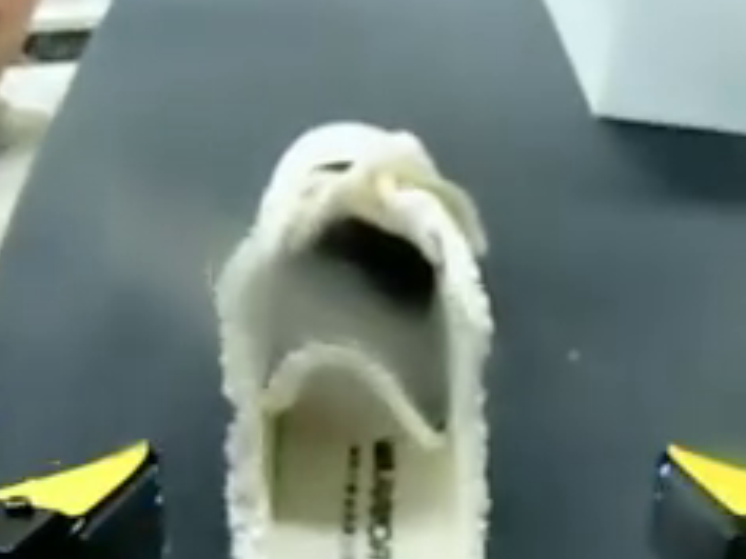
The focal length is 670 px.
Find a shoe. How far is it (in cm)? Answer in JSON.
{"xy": [355, 427], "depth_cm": 24.7}
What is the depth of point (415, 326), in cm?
22.9
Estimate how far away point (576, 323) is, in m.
0.321
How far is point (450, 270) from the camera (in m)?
0.208
